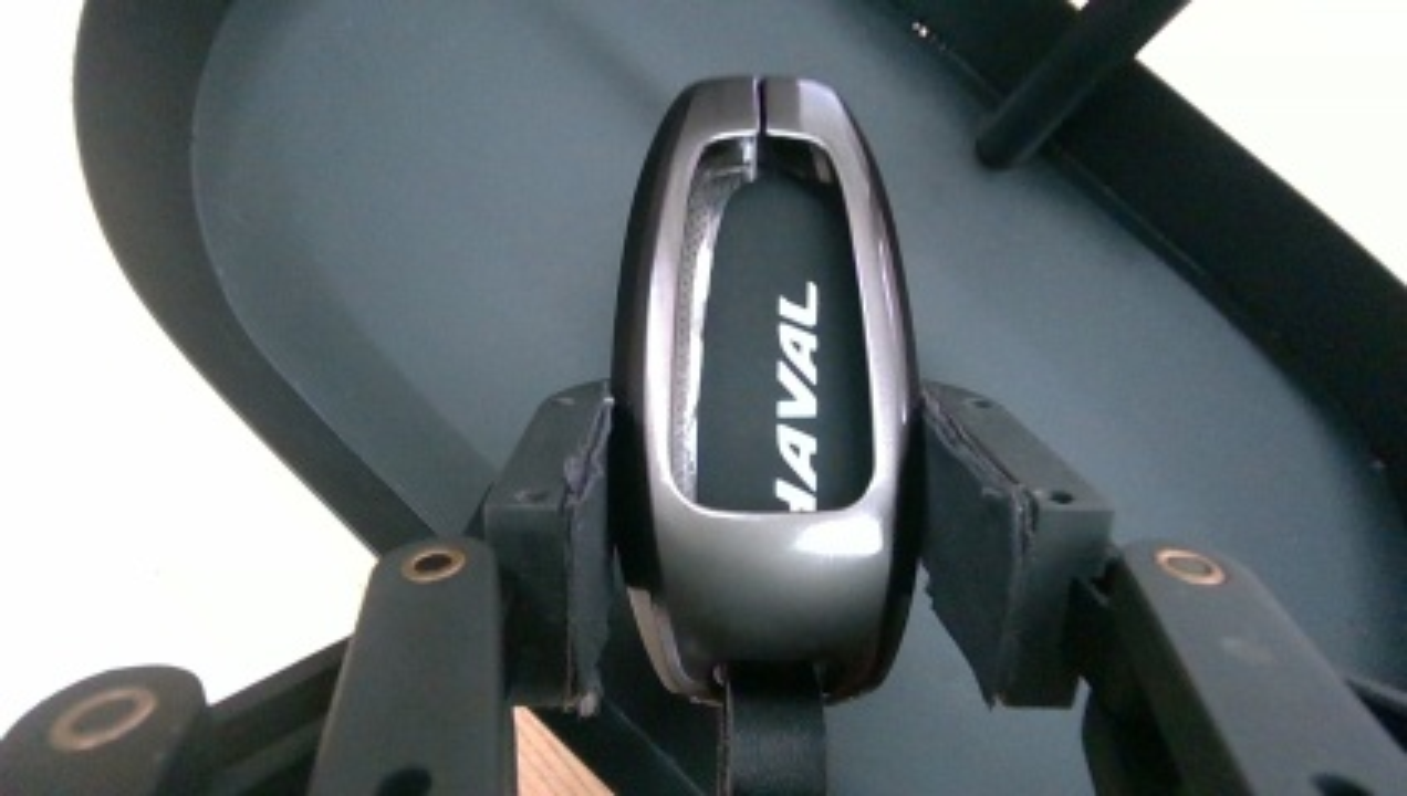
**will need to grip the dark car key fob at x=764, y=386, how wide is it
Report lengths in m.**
Around 0.038 meters, I'd say.

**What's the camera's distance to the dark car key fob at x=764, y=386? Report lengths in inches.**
It's about 3.5 inches away.

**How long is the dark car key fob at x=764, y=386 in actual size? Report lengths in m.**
0.075 meters or so.

